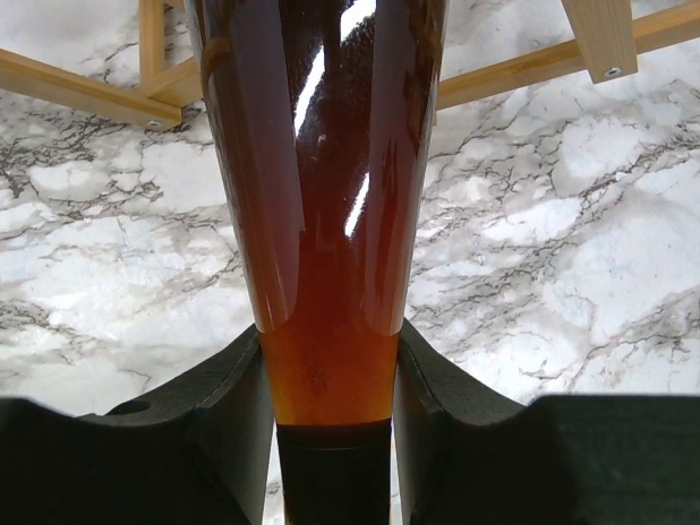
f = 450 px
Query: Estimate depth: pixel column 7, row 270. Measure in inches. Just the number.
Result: 9.4
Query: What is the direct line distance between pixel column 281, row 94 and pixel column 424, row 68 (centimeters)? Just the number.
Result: 2.9
